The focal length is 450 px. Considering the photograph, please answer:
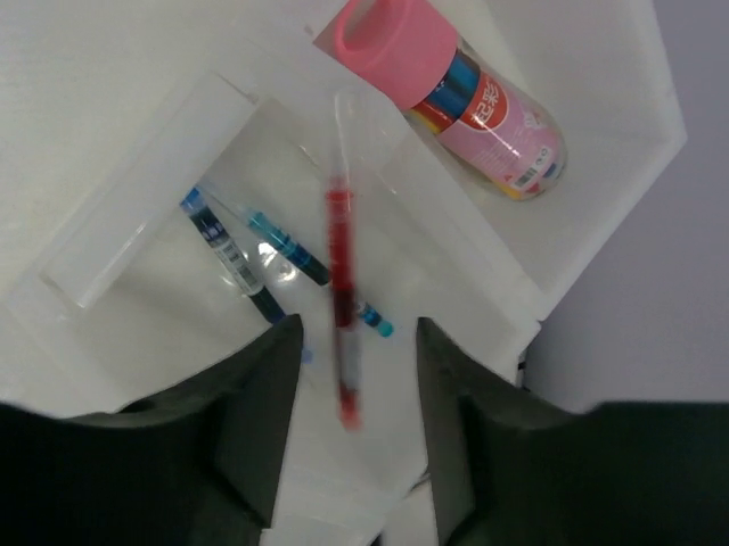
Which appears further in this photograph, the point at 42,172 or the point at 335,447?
the point at 335,447

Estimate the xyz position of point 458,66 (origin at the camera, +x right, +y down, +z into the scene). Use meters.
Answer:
(0.035, -0.085, 0.186)

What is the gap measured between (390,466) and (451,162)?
0.521ft

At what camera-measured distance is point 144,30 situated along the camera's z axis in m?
0.164

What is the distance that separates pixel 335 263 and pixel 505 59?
14.2cm

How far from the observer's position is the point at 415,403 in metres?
0.230

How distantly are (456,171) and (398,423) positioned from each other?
138 millimetres

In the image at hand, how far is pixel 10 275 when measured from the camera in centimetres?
17.1

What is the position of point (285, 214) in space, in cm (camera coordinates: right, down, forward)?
(-4.2, -2.6, 21.1)

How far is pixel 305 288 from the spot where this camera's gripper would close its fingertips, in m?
0.087

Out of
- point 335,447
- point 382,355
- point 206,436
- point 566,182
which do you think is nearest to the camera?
point 206,436

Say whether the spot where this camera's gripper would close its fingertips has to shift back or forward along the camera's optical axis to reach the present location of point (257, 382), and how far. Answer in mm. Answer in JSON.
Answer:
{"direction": "back", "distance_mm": 52}

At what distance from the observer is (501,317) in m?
0.211

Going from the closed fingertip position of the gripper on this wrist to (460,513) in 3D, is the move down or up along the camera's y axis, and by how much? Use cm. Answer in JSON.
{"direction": "down", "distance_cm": 2.2}

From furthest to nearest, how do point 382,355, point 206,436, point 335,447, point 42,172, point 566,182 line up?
point 382,355, point 566,182, point 335,447, point 42,172, point 206,436

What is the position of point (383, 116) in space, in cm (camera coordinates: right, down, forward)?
(0.3, -4.8, 14.0)

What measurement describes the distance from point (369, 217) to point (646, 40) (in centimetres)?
14.3

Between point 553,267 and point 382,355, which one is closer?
point 553,267

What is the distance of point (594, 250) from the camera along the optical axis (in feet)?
0.717

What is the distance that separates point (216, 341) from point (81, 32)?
13.8 centimetres

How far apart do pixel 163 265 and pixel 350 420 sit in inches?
4.83

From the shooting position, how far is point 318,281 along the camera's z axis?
0.229 metres

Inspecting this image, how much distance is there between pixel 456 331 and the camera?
0.780 ft

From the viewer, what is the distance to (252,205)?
0.202 metres

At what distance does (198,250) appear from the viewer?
199 mm

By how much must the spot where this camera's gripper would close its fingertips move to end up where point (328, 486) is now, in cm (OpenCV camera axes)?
(-1.4, 7.2, 3.8)

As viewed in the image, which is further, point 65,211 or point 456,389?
point 65,211
